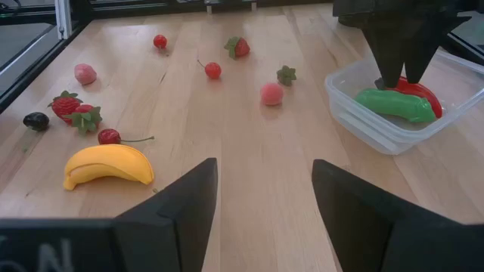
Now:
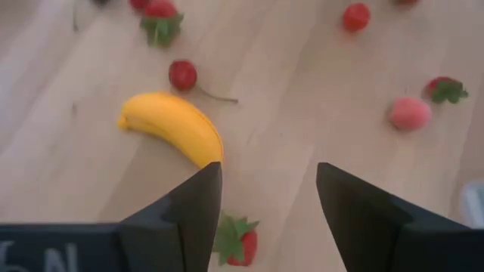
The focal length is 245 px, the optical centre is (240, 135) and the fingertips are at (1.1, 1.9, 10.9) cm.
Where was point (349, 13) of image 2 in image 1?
[206, 69]
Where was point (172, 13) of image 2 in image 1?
[92, 108]
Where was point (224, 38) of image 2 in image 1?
[134, 112]
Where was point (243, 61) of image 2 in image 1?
[151, 117]
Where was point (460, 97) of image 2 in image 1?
[296, 77]
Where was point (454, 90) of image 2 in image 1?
[292, 74]
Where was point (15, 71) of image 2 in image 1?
out of view
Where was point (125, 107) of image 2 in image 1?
[67, 164]
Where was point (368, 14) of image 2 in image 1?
[217, 65]
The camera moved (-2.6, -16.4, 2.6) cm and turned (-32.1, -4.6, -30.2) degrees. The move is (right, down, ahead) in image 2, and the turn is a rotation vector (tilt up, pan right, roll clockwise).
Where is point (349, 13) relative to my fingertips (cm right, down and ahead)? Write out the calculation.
Same point in image 1: (206, 69)
Lens distortion: small
Without the rotation = (206, 69) rotated by (32.1, 4.6, 30.2) degrees = (316, -128)
Disparity in y = -128 - 13 = -141 px
Pixels from centre = -128 - 135 = -263 px
Depth = (focal length * move down - pixels from centre * move ahead) / disparity = (245 * (-16.4) - (-263) * 2.6) / (-141) = (-4018 - (-683.8)) / (-141) = -3334.2 / (-141) = 23.6 cm
Right of the camera: about 10.6 cm
Down from the camera: about -11.9 cm
Offset = (right, down, depth) - fingertips = (10.6, -11.9, 23.6) - (1.1, 1.9, 10.9) = (9.5, -13.8, 12.7) cm
Would the fingertips close on that exact spot? no
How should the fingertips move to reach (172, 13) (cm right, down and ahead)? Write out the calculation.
Same point in image 1: (92, 108)
Lens distortion: small
Without the rotation = (92, 108) rotated by (32.1, 4.6, 30.2) degrees = (155, -148)
Disparity in y = -148 - 13 = -161 px
Pixels from centre = -148 - 135 = -283 px
Depth = (focal length * move down - pixels from centre * move ahead) / disparity = (245 * (-16.4) - (-283) * 2.6) / (-161) = (-4018 - (-735.8)) / (-161) = -3282.2 / (-161) = 20.4 cm
Right of the camera: about -5.8 cm
Down from the camera: about -10.3 cm
Offset = (right, down, depth) - fingertips = (-5.8, -10.3, 20.4) - (1.1, 1.9, 10.9) = (-6.9, -12.2, 9.5) cm
Would the fingertips close on that exact spot? no
